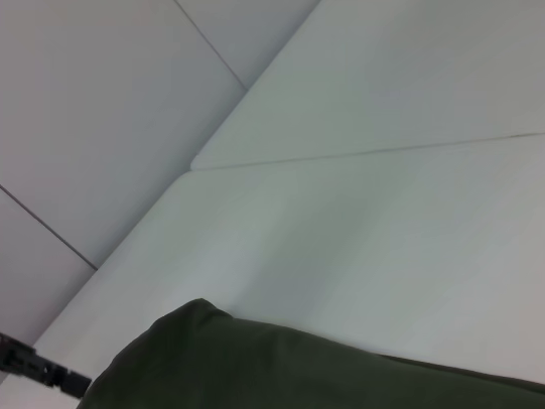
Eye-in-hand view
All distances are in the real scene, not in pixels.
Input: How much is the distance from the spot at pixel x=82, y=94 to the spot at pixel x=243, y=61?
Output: 288 mm
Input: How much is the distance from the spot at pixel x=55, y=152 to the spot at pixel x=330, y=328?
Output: 549 mm
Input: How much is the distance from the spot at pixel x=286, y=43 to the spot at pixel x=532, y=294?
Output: 801 mm
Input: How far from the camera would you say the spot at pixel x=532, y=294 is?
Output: 378 mm
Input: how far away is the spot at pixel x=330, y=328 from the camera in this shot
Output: 471 mm
